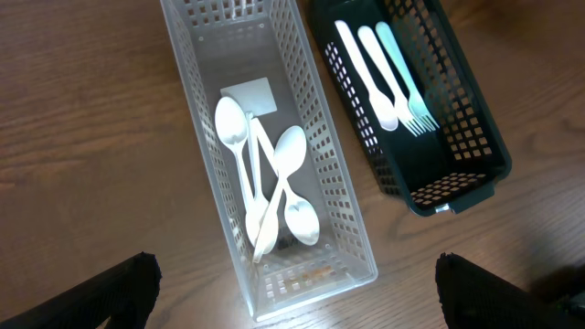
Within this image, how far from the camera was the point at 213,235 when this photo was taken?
349 millimetres

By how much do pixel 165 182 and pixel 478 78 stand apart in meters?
0.44

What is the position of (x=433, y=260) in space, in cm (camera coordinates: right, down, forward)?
(18.1, 12.5, 38.4)

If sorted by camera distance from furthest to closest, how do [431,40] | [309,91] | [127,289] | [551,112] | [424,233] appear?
1. [551,112]
2. [424,233]
3. [431,40]
4. [309,91]
5. [127,289]

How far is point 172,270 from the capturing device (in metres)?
0.34

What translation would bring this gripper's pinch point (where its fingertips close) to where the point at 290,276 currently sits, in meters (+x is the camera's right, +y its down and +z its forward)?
(-0.004, 0.090, 0.234)

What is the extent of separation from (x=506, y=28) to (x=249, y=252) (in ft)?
1.57

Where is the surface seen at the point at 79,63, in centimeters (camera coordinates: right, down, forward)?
(-25.3, -11.9, 34.4)

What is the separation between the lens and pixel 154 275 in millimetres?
94

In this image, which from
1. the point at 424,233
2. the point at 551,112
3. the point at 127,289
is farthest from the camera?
the point at 551,112

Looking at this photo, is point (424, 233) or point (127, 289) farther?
point (424, 233)

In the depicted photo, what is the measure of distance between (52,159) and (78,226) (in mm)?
81

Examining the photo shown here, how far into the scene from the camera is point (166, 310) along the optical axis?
33.5 cm

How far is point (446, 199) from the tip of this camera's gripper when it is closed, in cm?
26.5

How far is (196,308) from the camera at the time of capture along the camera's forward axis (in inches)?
13.38

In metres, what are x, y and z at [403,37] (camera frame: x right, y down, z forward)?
(0.138, -0.161, 0.374)

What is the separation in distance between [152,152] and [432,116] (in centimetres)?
34.9

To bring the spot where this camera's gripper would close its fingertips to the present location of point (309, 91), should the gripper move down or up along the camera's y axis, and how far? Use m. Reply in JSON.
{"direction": "up", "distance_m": 0.111}

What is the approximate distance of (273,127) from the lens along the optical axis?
37.0 centimetres

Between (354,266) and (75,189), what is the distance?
12.59 inches

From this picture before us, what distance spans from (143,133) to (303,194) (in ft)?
0.67

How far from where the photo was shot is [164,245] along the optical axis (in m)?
0.34

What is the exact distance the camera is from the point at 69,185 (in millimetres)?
332

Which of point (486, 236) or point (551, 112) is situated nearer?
point (486, 236)

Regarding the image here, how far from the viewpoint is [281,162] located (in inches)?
14.25

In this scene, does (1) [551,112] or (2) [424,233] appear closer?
(2) [424,233]

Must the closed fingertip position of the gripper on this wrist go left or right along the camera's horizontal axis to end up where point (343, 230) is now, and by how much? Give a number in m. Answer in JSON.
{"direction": "right", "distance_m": 0.055}
